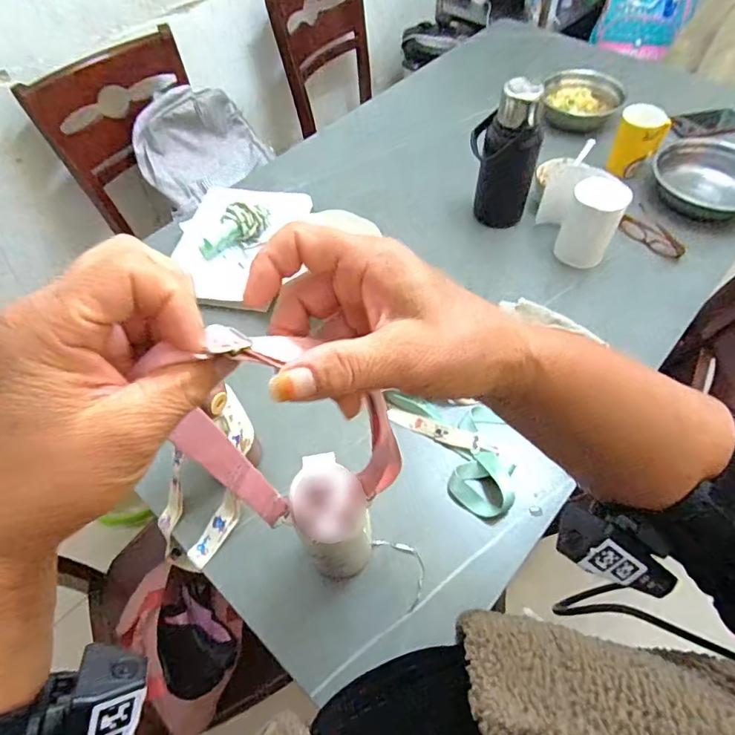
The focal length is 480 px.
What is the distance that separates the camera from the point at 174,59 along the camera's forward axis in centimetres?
123.6

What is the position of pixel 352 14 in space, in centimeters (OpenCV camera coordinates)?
(-4.7, -109.6, 150.2)

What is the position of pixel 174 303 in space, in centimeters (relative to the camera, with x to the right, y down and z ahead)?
(-7.4, -2.5, 18.5)

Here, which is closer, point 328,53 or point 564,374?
point 564,374

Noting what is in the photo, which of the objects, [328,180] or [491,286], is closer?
[491,286]

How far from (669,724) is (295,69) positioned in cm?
166.9

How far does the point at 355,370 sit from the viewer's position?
0.647 feet

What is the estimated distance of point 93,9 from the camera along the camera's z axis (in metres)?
1.128

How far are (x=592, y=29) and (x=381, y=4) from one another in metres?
0.735

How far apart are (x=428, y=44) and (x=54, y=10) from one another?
107.2 centimetres

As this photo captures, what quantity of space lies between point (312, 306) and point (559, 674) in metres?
0.209

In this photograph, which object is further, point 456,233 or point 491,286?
point 456,233

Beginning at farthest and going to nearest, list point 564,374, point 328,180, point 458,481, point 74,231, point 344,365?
1. point 74,231
2. point 328,180
3. point 458,481
4. point 564,374
5. point 344,365

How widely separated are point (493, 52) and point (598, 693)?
1.487 m

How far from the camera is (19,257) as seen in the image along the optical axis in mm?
1372

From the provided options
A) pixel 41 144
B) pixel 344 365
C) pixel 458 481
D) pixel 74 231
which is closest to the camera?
pixel 344 365

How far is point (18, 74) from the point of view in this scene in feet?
3.673

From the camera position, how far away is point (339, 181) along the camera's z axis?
3.532 feet

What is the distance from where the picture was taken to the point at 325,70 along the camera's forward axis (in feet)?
5.543

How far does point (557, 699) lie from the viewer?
0.209 m

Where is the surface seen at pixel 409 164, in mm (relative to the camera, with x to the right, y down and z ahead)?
(94, -455, 1085)

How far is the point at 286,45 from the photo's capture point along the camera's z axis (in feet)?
4.623

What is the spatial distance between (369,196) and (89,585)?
3.257ft
